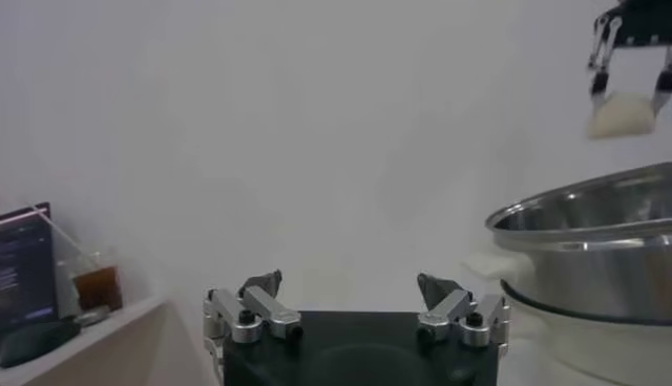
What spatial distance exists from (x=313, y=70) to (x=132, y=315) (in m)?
0.57

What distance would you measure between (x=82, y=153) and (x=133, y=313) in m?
0.36

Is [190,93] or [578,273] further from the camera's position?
[190,93]

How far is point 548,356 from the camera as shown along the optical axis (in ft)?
1.13

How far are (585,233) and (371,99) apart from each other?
1.597ft

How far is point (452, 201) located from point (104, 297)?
2.297 feet

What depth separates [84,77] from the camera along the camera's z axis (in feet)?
2.35

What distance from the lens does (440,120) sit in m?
0.68

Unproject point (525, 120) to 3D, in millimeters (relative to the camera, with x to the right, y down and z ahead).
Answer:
(367, -145, 670)

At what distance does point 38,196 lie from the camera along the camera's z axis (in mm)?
733

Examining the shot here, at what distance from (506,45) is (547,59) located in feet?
0.27

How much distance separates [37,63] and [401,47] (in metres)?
0.76

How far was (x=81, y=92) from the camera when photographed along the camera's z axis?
0.72 metres

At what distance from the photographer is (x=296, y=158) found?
0.70 m

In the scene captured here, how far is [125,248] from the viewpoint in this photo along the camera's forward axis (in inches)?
28.53

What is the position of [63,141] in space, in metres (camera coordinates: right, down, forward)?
(-0.581, -0.113, 0.724)

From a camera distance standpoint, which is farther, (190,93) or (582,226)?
(190,93)

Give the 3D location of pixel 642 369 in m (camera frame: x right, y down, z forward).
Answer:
(0.238, 0.137, 0.268)

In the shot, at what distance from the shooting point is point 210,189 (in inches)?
27.97

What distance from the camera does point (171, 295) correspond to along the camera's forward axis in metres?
0.72

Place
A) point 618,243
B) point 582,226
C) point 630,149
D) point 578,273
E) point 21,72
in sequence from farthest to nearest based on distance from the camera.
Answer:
point 21,72 > point 630,149 > point 582,226 > point 578,273 > point 618,243

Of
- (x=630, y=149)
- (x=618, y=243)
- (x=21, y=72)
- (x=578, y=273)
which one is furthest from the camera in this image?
(x=21, y=72)

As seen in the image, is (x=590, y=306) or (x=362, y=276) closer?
(x=590, y=306)
